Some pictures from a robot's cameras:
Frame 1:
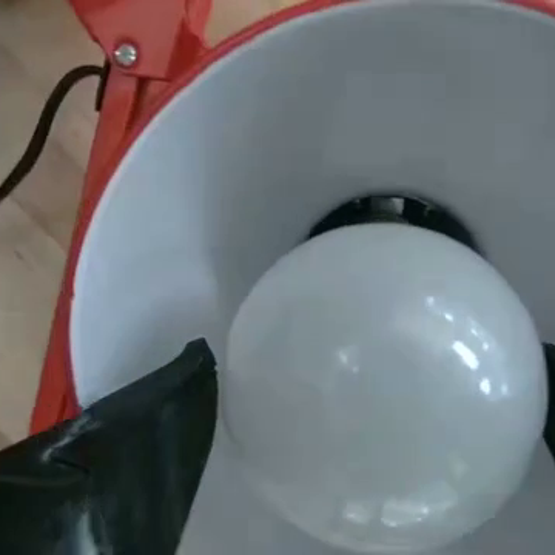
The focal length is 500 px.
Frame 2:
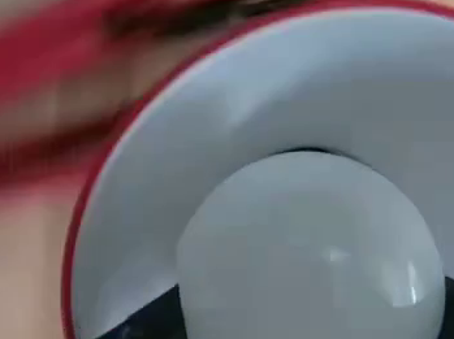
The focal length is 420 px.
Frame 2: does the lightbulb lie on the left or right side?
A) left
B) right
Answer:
B
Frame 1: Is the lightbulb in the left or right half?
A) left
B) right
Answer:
B
